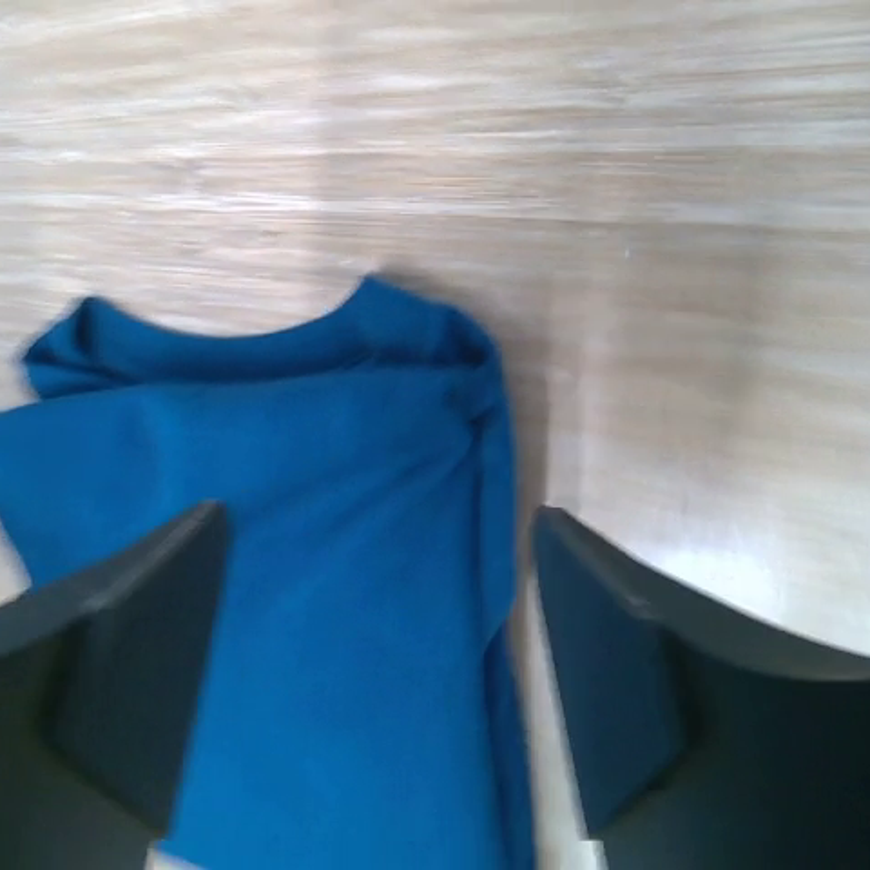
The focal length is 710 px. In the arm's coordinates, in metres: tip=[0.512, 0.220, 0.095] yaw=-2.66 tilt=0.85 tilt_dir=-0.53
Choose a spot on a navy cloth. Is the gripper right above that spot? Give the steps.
Navy cloth: pixel (359, 729)
Where the gripper would land: (486, 467)
Offset right in the image ≈ -0.037 m
Offset up in the image ≈ -0.088 m
Image right, in the arm's axes = (cos(yaw), sin(yaw)) = (cos(-2.66), sin(-2.66)) = (-0.886, -0.463)
Image up, in the arm's axes = (-sin(yaw), cos(yaw)) = (0.463, -0.886)
Move = offset right · image right + offset up · image up = -0.037 · (-0.886, -0.463) + (-0.088) · (0.463, -0.886) = (-0.008, 0.095) m
New position = tip + move = (0.512, 0.220) + (-0.008, 0.095) = (0.504, 0.315) m
Distance to move = √((-0.008)² + 0.095²) = 0.095 m
Lined up (within 0.02 m)? 0.095 ≥ 0.02, so no
